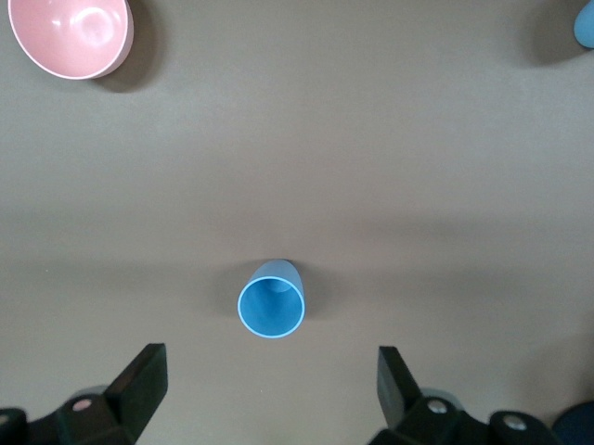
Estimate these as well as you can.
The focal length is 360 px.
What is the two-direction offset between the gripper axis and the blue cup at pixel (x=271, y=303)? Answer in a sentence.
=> The gripper should go 2.4 centimeters left and 8.6 centimeters down.
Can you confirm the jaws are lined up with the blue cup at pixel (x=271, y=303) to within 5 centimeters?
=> No
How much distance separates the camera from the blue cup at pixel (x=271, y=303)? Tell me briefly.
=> About 48.9 centimeters from the camera.
